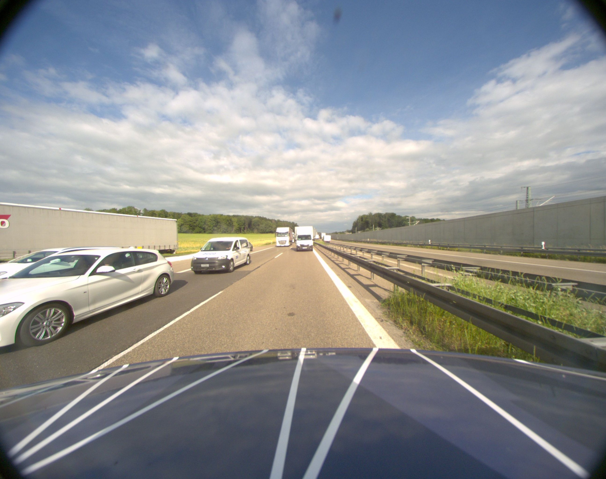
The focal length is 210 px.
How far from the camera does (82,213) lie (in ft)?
49.6

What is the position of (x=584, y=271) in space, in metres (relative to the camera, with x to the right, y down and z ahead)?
(13.81, 1.44, 10.49)

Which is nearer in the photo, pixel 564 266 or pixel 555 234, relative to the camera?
pixel 564 266

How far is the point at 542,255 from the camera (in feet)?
58.7

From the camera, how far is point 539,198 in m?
41.9

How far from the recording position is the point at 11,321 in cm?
295

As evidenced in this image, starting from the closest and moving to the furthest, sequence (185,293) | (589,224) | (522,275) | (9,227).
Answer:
(185,293)
(522,275)
(9,227)
(589,224)

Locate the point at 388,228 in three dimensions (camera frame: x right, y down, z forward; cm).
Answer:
(2391, -379, 6042)

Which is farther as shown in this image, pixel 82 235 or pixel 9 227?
pixel 82 235

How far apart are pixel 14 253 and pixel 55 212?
308 cm

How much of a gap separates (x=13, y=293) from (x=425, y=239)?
49.8m

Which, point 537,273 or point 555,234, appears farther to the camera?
point 555,234

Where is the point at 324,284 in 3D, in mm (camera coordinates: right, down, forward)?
(709, 1527, 7562)

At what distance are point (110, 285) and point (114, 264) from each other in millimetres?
641

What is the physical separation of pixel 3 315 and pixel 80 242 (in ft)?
55.0

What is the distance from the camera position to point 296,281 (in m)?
8.36

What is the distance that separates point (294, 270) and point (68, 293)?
26.8 ft

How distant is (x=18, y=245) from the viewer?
1224 centimetres

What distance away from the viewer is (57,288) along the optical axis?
3.66 metres

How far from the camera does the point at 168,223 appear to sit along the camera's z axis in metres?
21.8

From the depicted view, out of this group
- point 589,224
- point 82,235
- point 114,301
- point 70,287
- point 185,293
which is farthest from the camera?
point 589,224

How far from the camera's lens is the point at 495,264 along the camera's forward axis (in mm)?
13284

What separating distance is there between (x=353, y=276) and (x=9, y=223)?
19.1 metres
